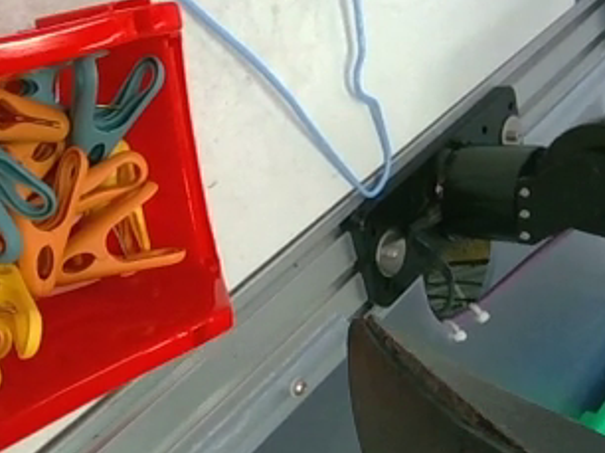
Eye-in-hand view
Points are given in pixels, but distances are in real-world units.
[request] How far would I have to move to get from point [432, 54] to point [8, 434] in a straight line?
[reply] About 0.384 metres.
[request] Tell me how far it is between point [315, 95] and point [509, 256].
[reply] Somewhere around 0.263 metres.
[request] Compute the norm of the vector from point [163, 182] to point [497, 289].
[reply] It comes to 0.366 metres.
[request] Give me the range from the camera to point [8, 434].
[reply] About 0.222 metres.
